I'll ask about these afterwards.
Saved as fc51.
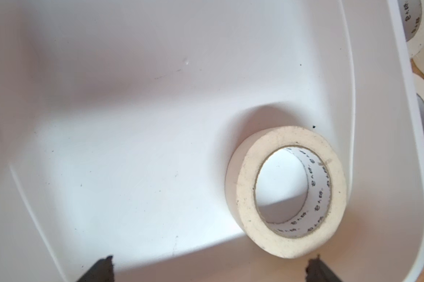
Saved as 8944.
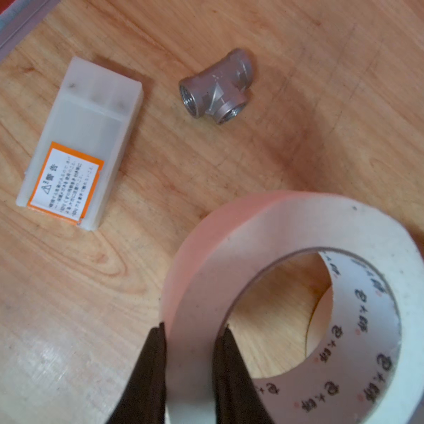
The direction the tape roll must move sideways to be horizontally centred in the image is left.
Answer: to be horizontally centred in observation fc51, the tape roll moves left.
